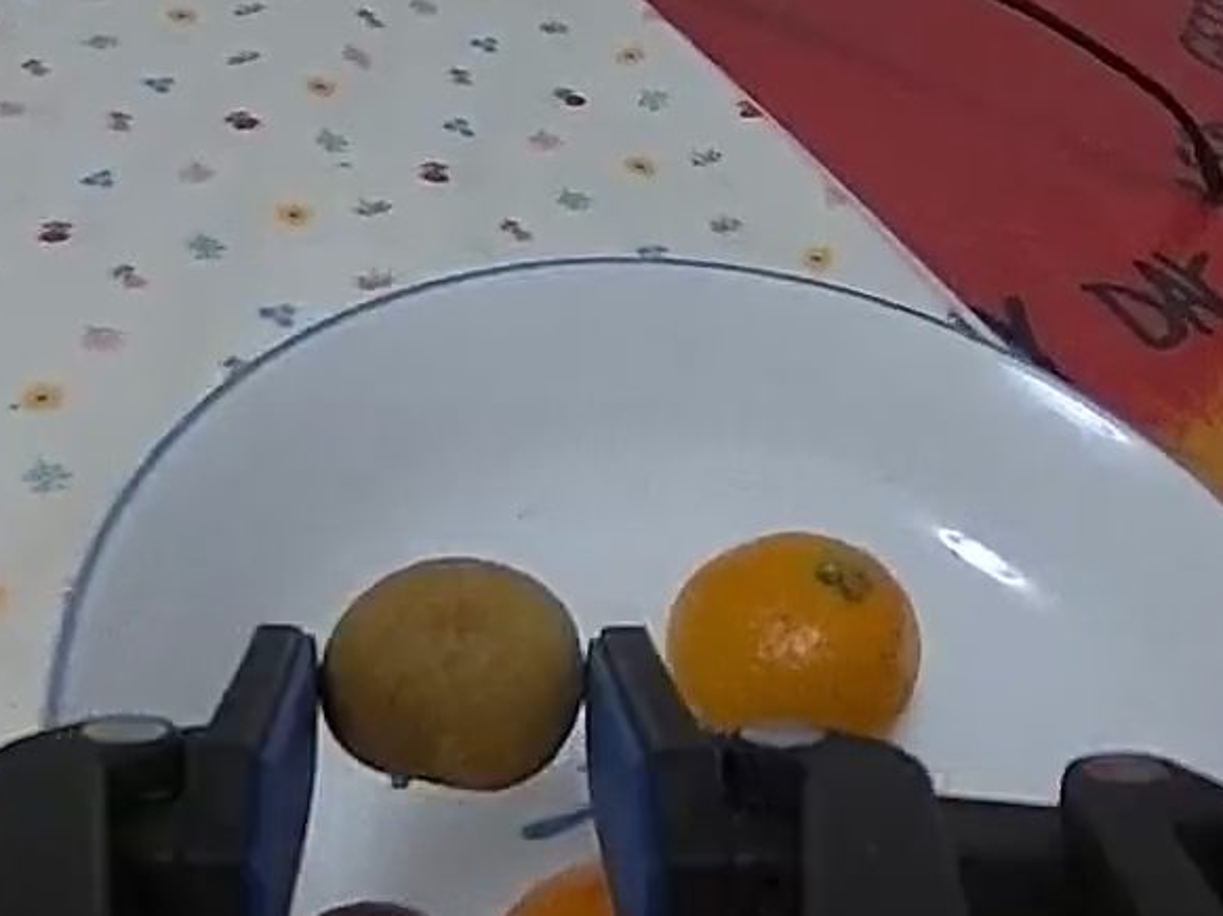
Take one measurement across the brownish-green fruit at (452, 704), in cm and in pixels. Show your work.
Physical size ≈ 2.4 cm
Opposite edges: (452, 556), (452, 788)
Apparent size = 788 - 556 = 232 px
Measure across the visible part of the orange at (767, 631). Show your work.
Physical size ≈ 3.9 cm
Opposite edges: (666, 628), (921, 636)
Apparent size = √((921 - 666)² + (636 - 628)²) = 255 px
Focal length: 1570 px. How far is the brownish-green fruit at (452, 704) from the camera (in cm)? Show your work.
Distance from the camera = focal length · physical size / apparent size = 1570 · 2.4 / 232 = 16.2 cm
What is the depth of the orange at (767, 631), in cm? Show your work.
Distance from the camera = focal length · physical size / apparent size = 1570 · 3.9 / 255 = 24.0 cm
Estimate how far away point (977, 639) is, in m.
0.260
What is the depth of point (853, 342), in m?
0.281
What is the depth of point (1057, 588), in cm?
26.2
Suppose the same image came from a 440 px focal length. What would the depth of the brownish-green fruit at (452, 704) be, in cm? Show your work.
Distance from the camera = focal length · physical size / apparent size = 440 · 2.4 / 232 = 4.6 cm
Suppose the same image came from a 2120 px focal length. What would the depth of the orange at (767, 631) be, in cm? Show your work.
Distance from the camera = focal length · physical size / apparent size = 2120 · 3.9 / 255 = 32.4 cm
